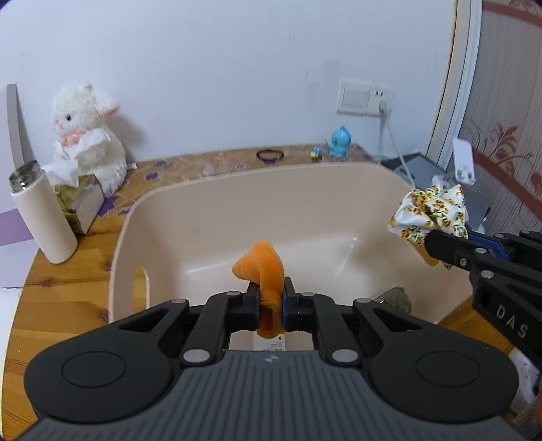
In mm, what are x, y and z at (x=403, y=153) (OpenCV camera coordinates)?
(430, -223, 728)

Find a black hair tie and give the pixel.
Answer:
(270,155)

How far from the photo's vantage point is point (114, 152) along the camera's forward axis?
423 millimetres

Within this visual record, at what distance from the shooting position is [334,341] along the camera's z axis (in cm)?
6.7

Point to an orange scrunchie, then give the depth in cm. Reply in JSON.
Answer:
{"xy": [263, 268], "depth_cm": 13.3}

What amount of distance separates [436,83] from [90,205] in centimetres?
95.0

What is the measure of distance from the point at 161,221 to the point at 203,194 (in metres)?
0.053

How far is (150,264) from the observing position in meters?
0.232

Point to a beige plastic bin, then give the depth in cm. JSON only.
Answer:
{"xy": [217, 190], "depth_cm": 25.7}

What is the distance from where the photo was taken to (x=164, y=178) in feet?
1.566

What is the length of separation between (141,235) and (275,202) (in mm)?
152

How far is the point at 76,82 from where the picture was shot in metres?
0.356

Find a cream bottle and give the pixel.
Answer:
[42,214]

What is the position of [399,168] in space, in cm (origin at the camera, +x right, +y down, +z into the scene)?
(35.0, -14.4, 62.1)

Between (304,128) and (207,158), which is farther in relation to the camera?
(304,128)

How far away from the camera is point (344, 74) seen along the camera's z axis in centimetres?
52.3

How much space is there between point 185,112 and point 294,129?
0.869 ft

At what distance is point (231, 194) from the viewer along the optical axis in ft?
0.874

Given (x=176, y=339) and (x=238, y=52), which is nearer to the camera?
(x=176, y=339)

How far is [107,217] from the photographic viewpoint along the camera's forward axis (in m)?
0.378

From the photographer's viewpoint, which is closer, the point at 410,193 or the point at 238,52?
the point at 410,193

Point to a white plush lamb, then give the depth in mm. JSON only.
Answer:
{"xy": [85, 136], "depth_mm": 346}
